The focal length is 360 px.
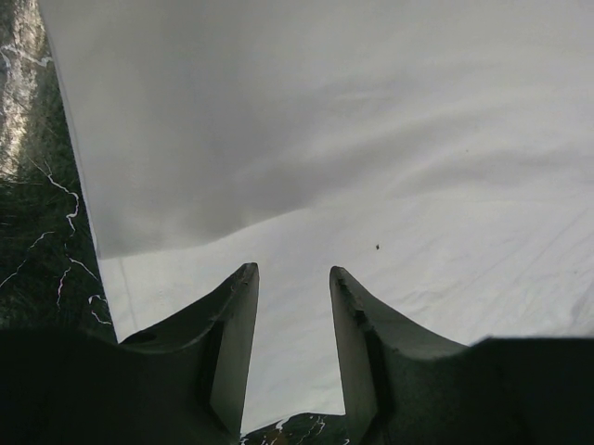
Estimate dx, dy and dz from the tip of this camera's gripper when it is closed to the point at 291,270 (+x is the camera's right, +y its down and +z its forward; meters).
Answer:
(-0.002, 0.006, 0.056)

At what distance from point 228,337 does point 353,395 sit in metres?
0.036

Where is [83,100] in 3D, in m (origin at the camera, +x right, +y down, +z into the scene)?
(-0.072, -0.042, 0.120)

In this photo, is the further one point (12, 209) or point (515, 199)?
point (515, 199)

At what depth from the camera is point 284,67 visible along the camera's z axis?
12.9 centimetres

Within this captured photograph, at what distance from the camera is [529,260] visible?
292 millimetres

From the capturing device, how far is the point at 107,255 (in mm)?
160

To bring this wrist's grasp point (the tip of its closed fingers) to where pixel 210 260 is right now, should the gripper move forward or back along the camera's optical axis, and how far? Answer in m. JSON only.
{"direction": "forward", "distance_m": 0.031}

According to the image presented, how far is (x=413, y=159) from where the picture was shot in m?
0.175

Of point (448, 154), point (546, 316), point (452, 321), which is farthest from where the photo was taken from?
point (546, 316)

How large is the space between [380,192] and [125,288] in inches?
5.35

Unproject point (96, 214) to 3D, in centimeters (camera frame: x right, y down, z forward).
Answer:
(-8.3, -0.5, 14.7)

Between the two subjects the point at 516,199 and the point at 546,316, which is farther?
the point at 546,316

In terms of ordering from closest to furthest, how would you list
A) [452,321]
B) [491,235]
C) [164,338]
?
[164,338] → [491,235] → [452,321]

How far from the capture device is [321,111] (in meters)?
0.145

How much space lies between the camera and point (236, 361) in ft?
0.327

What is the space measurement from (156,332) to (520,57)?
0.595 feet

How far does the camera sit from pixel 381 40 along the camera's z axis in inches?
5.29

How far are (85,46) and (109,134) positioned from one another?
0.029 meters

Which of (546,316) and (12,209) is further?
(546,316)

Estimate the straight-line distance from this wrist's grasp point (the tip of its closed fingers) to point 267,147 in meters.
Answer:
0.053

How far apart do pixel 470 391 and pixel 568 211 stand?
0.953 feet

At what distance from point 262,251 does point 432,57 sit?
11.8 centimetres

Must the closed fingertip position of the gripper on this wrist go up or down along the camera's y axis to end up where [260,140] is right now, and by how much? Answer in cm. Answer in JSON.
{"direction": "up", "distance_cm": 5.4}

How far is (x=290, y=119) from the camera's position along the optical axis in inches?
5.67

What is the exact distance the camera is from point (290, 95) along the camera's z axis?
137 millimetres

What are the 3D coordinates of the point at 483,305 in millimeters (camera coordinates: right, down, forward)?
(161, 69, 313)
